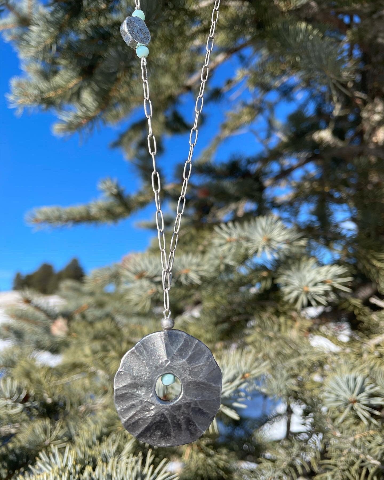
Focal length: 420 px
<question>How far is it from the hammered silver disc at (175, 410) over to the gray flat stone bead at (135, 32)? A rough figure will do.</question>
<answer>~13 centimeters</answer>
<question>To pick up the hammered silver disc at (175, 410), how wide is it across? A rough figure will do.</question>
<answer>~4 centimeters</answer>
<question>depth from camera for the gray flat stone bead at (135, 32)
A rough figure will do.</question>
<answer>~15 centimeters</answer>
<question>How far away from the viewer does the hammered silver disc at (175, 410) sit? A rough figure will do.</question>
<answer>~13 centimeters</answer>
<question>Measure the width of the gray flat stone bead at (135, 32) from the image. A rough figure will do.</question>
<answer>~1 centimeter</answer>
